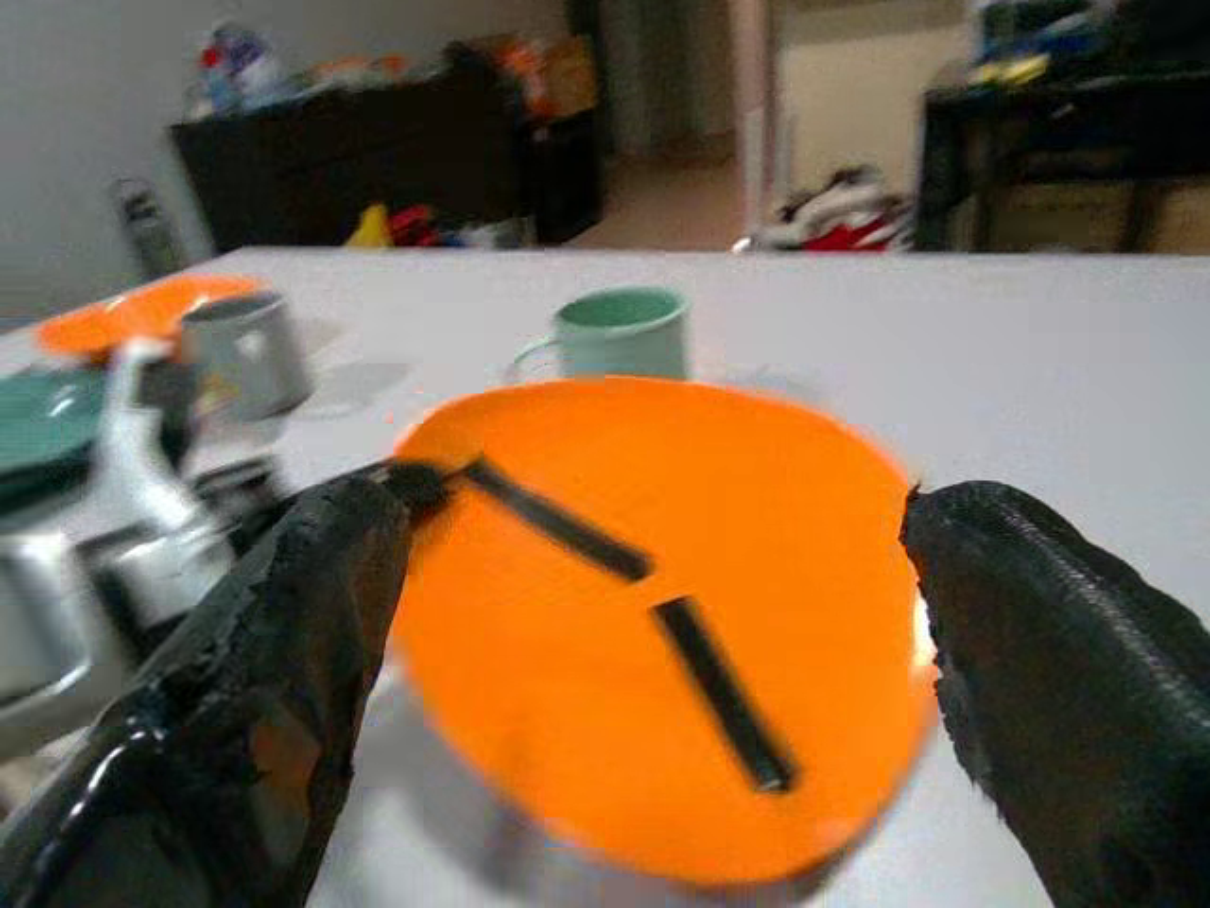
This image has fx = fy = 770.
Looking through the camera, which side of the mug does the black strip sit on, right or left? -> right
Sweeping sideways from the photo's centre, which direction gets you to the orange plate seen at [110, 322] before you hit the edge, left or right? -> left
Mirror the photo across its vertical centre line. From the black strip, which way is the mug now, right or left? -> right
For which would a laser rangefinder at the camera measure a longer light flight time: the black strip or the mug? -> the mug
